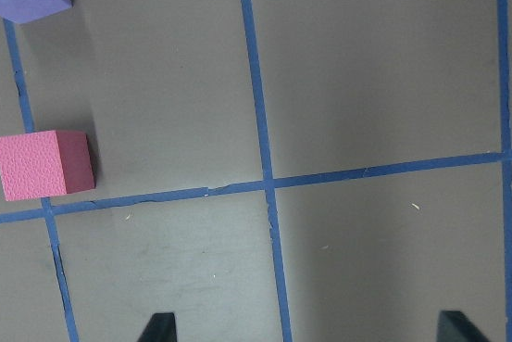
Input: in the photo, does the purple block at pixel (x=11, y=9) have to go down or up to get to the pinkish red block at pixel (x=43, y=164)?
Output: Down
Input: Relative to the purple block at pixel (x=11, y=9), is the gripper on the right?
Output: Yes
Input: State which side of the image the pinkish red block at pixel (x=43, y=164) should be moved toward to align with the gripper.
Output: Right
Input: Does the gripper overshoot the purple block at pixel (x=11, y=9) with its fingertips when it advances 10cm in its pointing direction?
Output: No
